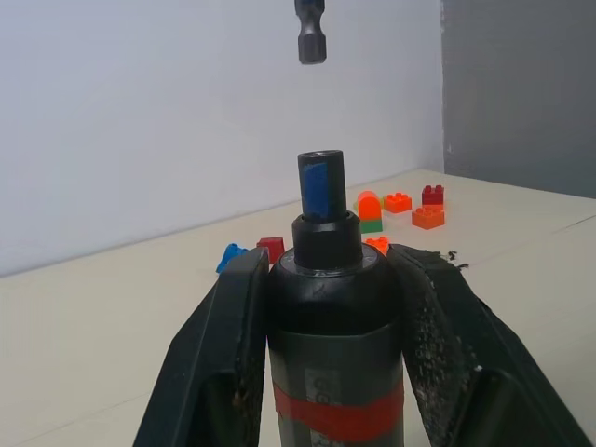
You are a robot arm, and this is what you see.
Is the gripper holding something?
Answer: Yes, it is.
How far does the camera sit from the spot at (398, 371)? A rough figure will do.
Answer: 86 mm.
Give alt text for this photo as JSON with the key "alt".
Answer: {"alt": "A black gripper holds a dark object with a red band above a pale table with colorful toy bricks."}
What's the depth to the point at (326, 308)? A rough figure will do.
Answer: 79 mm.
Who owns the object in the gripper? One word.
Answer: Unknown
Compute the depth of the spot at (186, 222) in camera coordinates. A rough figure will do.
Answer: 676 mm.
